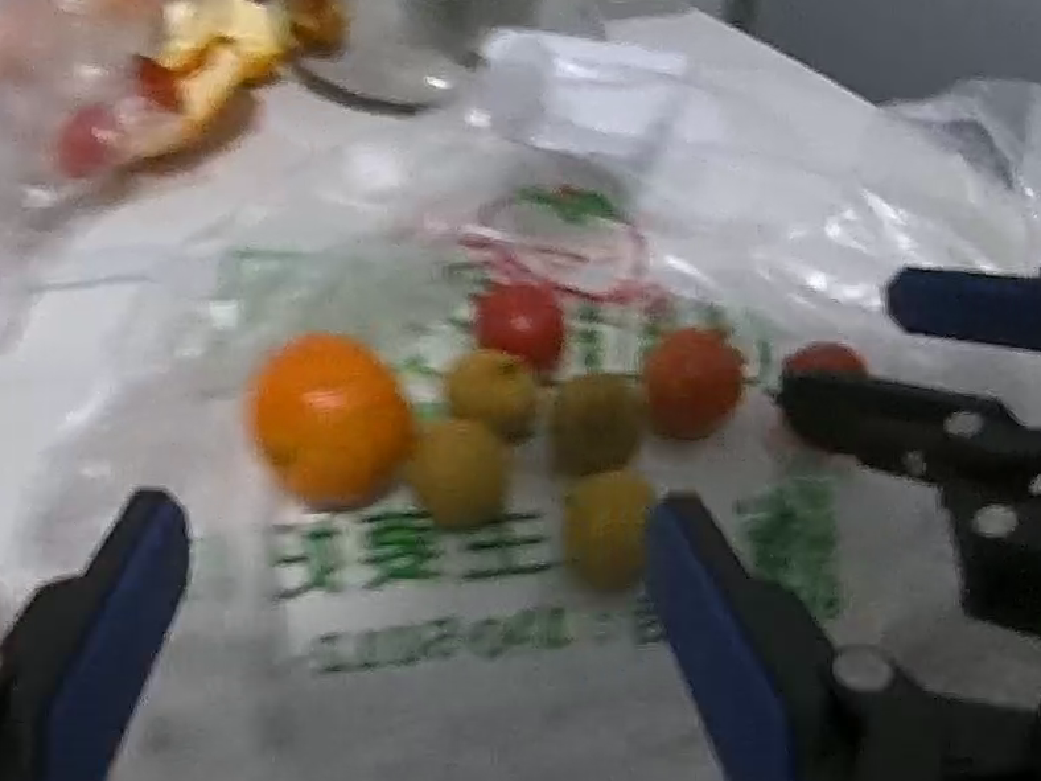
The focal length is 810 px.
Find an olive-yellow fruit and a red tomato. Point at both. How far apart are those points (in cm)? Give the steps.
Olive-yellow fruit: at (492, 386), depth ≈ 20.1 cm
Red tomato: at (521, 315), depth ≈ 21.9 cm
Difference across the image ≈ 2.0 cm
Depth difference = 21.9 - 20.1 = 1.8 cm
Total distance = √(difference across the image² + depth difference²) = √(2.0² + 1.8²) = 2.7 cm
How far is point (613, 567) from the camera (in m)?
0.172
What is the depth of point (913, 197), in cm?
22.4
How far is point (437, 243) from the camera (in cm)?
22.6
